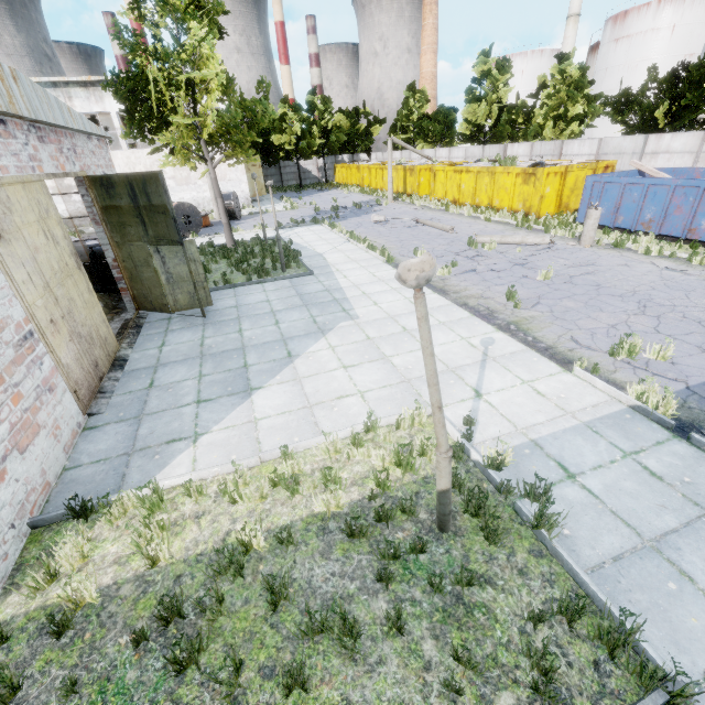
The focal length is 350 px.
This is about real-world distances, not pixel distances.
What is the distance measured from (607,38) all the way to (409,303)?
64.2 m

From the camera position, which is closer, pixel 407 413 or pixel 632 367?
pixel 407 413

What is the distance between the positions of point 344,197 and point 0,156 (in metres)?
33.1

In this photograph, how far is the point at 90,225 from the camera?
2952cm

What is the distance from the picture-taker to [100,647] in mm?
3453

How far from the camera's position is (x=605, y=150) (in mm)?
22406

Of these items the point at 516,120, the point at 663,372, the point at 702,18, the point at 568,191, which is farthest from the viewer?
the point at 702,18

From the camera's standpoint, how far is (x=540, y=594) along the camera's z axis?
11.8 ft

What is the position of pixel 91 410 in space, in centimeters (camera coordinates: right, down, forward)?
(-501, 111, 677)

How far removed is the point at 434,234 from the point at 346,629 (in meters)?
18.1

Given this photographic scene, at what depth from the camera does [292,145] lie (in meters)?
44.6

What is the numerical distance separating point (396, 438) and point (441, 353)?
2.92m

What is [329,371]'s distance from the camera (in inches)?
296

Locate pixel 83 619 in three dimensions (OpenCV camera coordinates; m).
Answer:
(-2.81, 2.79, 3.68)

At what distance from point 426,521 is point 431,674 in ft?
4.87

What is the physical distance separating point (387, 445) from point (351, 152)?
60.2 meters

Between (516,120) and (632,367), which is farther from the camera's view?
(516,120)

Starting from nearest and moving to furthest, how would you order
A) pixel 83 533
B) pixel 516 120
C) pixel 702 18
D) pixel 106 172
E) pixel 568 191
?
pixel 83 533, pixel 106 172, pixel 568 191, pixel 516 120, pixel 702 18

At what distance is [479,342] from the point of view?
8.20 metres

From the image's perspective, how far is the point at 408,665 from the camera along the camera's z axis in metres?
3.17

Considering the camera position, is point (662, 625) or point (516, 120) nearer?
point (662, 625)

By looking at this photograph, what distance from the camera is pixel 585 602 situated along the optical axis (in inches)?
138

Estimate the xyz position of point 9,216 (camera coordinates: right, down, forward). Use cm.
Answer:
(-554, -220, 570)
